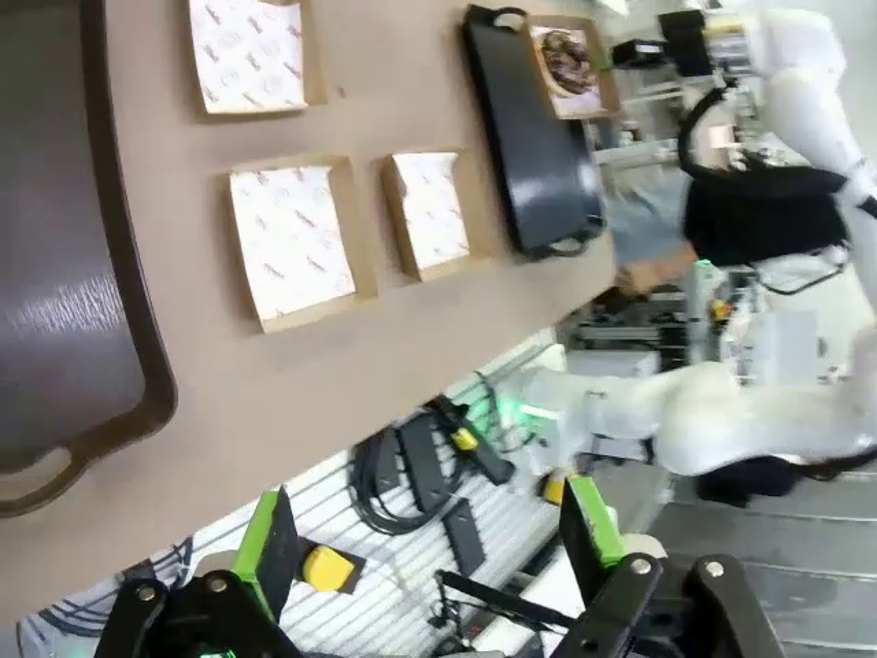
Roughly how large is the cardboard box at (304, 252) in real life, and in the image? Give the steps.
Real span ≈ 15.0 cm
Edge pixels: (285, 160), (319, 318)
Span in pixels = √((319 − 285)² + (318 − 160)²) = 162 px
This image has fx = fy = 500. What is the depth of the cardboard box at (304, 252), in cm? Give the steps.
Distance = focal length × real span ÷ span in pixels = 500 × 15.0 ÷ 162 = 46.3 cm
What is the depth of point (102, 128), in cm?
29.5
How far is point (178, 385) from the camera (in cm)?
36.7
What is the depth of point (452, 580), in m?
0.667
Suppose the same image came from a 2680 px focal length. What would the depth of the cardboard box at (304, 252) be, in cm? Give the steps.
Distance = focal length × real span ÷ span in pixels = 2680 × 15.0 ÷ 162 = 248.1 cm
